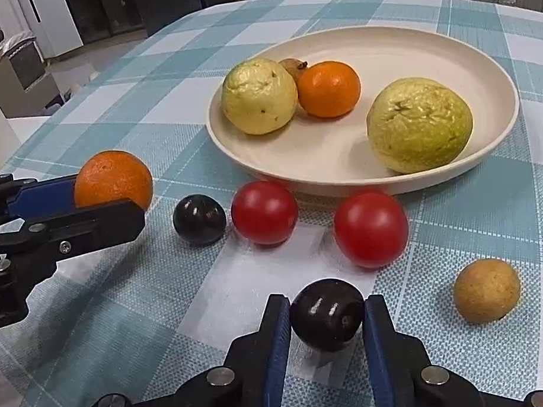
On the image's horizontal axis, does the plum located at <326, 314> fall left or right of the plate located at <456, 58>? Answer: left
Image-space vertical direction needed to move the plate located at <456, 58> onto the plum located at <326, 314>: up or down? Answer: down
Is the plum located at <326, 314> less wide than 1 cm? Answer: no
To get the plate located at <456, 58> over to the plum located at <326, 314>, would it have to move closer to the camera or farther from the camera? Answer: closer
